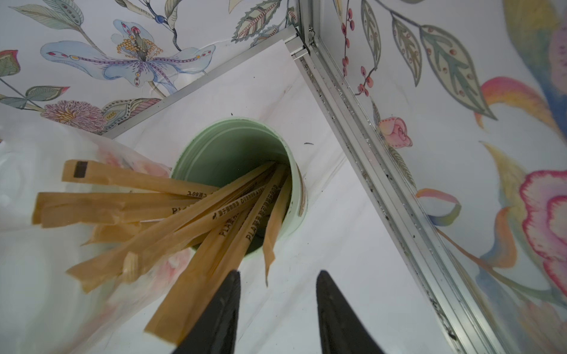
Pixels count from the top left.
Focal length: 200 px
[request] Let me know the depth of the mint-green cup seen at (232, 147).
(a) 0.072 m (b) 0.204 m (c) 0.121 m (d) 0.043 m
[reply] b
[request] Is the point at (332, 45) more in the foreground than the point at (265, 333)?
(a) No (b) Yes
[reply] a
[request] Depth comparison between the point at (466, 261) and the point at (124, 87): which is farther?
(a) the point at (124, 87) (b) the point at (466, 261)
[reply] a
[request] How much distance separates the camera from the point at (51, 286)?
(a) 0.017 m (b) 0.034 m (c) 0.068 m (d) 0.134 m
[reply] d
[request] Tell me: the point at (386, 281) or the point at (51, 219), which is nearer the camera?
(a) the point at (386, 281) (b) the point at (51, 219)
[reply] b
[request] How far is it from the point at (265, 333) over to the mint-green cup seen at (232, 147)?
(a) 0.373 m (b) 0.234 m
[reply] b
